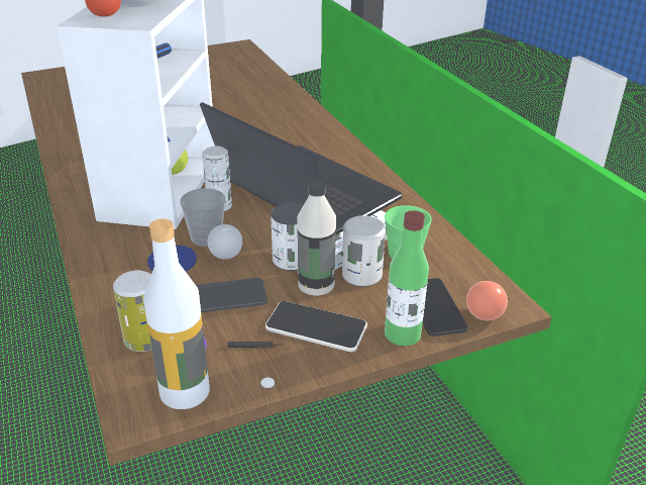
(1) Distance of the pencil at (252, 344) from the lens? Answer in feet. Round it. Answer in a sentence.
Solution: That's 4 ft.
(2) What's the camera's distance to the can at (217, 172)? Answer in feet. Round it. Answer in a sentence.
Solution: It's 5 ft away.
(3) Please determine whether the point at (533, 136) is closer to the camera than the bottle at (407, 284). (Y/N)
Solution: N.
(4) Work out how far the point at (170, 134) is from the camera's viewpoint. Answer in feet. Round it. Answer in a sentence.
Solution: The camera is 5 ft from the point at (170, 134).
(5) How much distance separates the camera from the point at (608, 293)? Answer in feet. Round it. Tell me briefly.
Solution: Estimated at 5 ft.
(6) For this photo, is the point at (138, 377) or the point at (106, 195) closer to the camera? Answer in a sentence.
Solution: I'd say the point at (138, 377).
